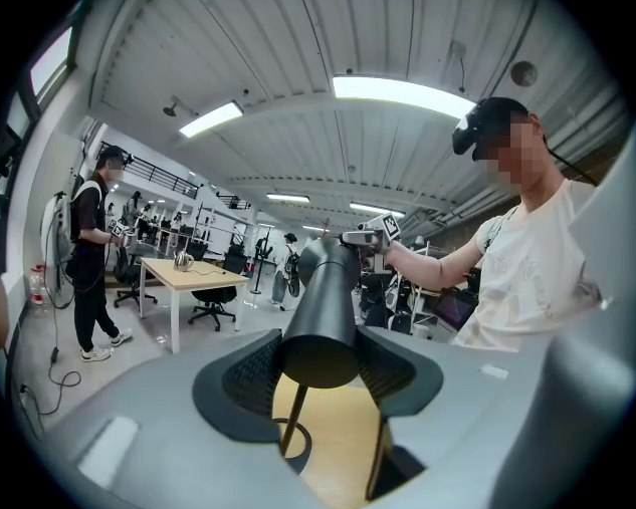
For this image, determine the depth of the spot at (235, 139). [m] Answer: 2.048
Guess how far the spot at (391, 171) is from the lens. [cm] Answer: 222.0
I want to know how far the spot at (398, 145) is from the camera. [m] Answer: 1.631
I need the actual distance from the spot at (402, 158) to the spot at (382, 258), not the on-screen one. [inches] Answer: 90.9
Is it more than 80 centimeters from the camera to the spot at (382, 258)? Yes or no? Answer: no
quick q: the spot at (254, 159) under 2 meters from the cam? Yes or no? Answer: no
